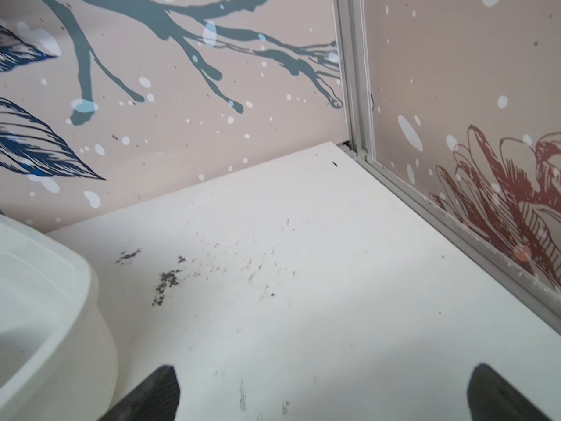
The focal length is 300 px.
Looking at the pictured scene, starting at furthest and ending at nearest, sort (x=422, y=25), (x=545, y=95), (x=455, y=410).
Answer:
(x=422, y=25) → (x=545, y=95) → (x=455, y=410)

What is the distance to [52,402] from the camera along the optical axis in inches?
6.87

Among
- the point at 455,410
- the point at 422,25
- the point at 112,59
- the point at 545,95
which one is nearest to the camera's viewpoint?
the point at 455,410

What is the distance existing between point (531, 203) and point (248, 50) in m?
0.422

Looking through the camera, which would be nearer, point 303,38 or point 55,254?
point 55,254

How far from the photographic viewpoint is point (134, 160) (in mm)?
508

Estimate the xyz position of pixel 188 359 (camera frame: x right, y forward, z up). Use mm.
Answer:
(-71, 250, -112)

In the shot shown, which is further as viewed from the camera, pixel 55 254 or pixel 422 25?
pixel 422 25

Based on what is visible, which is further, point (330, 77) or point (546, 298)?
point (330, 77)

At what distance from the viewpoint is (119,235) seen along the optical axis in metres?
0.443

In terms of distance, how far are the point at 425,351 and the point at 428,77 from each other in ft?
0.911

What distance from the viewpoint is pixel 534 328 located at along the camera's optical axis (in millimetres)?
187

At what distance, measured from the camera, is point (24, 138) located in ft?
1.541

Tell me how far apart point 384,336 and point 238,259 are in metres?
0.175

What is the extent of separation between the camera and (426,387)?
18.2 centimetres

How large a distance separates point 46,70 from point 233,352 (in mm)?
434

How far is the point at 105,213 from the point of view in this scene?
528mm

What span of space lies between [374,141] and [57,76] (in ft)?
1.559

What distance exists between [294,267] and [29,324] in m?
0.263

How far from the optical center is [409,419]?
0.172 metres

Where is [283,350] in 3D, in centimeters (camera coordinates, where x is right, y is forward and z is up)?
(0.4, 23.3, -10.2)

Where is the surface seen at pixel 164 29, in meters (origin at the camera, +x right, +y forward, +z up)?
(-0.157, 0.440, 0.236)

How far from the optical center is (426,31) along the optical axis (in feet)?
0.990
